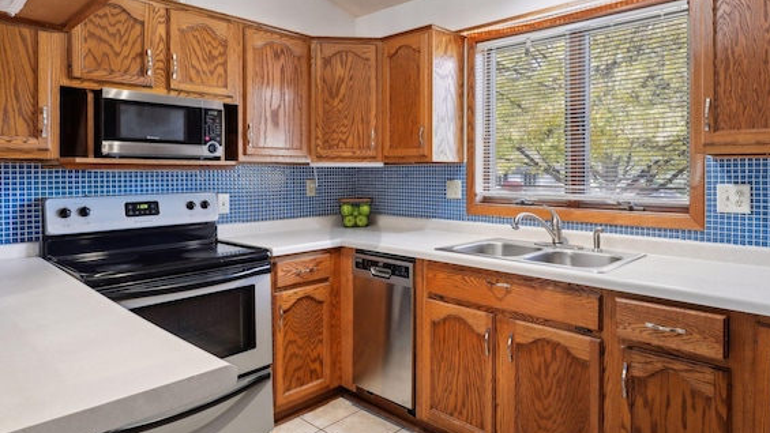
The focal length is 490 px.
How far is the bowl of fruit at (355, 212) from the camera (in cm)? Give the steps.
Edges: (339, 211), (371, 211)
Real size ≈ 21.5 cm
Size in pixels = 371 - 339 = 32 px
Distance = focal length × real size / size in pixels = 490 × 21.5 / 32 = 329.2 cm
